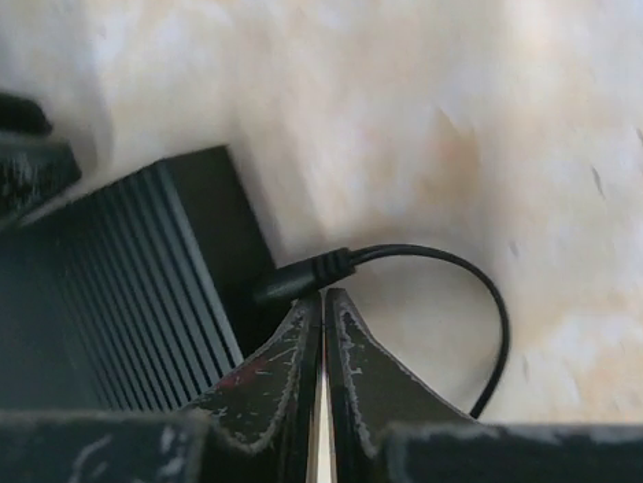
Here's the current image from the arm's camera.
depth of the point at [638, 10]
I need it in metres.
About 0.114 m.
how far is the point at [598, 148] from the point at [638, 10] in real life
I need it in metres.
About 0.028 m.
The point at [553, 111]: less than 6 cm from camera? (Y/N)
N.
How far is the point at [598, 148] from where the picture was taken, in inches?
About 4.8 in.
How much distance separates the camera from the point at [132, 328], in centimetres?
About 14.8 cm.
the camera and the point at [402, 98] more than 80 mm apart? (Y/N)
Y.
